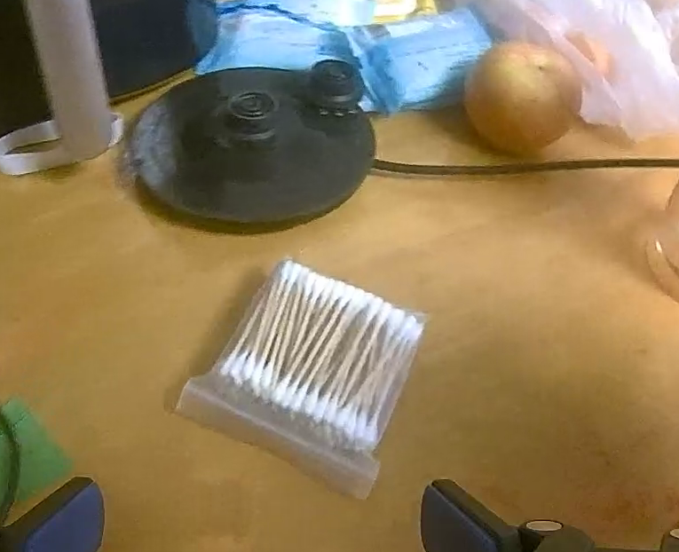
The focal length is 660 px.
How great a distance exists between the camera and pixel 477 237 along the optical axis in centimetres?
38.5

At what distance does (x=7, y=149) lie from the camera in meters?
0.391

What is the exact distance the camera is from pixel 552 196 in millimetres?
417

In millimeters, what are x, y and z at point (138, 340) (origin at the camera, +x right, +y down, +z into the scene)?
(-99, 31, 317)

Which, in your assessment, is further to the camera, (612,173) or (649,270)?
(612,173)

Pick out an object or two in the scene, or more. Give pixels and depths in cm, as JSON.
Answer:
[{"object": "round fruit", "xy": [523, 99], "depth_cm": 39.4}, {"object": "round wooden table", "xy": [536, 388], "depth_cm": 32.2}]

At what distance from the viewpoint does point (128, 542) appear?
0.251 metres

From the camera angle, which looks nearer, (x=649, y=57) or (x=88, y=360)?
(x=88, y=360)

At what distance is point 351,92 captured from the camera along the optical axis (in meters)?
0.415

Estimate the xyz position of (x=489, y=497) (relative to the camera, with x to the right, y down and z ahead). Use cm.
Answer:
(7.0, 9.8, 28.2)

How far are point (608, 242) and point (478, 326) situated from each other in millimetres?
122

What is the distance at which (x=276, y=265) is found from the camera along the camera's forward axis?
1.165 ft

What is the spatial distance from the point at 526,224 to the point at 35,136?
0.318 metres

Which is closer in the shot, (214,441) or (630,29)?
(214,441)

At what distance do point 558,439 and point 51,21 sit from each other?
0.330 metres

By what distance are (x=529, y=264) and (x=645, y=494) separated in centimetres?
14.7

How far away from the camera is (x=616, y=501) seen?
28.5 centimetres

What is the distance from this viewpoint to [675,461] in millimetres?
302
